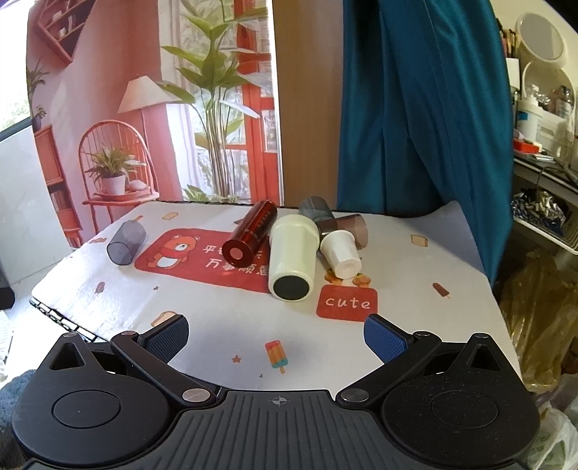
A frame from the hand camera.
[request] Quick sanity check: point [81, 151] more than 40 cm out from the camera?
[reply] Yes
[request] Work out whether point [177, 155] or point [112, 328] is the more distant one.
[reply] point [177, 155]
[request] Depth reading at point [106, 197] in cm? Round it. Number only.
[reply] 101
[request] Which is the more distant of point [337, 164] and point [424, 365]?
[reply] point [337, 164]
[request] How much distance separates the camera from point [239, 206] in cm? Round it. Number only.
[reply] 74
